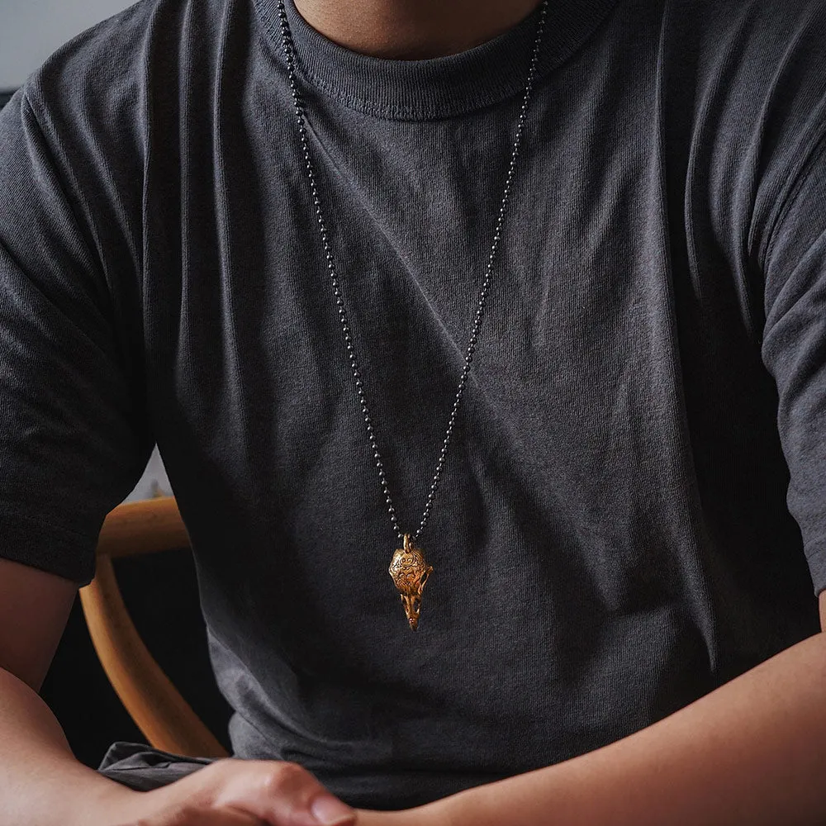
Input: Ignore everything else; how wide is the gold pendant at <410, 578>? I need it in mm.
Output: 24 mm
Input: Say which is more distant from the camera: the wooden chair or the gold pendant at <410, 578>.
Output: the wooden chair
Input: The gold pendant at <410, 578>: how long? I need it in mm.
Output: 58 mm
